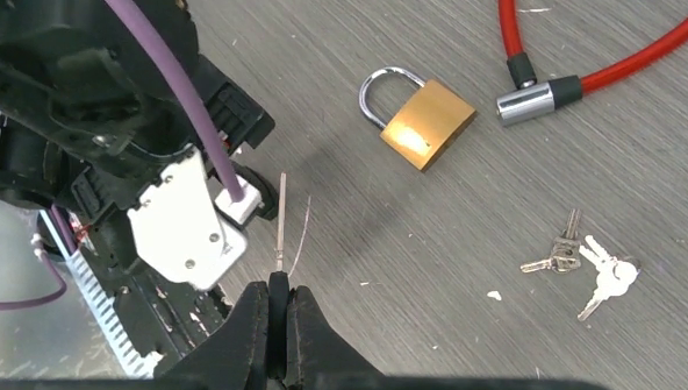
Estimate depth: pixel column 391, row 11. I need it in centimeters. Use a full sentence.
The camera is separated from pixel column 391, row 11 by 49.5 cm.
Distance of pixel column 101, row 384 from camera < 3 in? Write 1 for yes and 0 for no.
1
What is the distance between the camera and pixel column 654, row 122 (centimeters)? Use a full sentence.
From the lens, pixel column 654, row 122 is about 40.5 cm away.
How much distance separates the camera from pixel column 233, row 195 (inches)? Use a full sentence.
Along the camera's viewing axis, pixel column 233, row 195 is 9.6 in out.
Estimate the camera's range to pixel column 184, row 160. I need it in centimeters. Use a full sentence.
The distance between the lens and pixel column 184, row 160 is 28.8 cm.
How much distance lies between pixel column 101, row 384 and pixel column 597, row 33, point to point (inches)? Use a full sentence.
Measured point to point, pixel column 101, row 384 and pixel column 597, row 33 are 18.8 in apart.
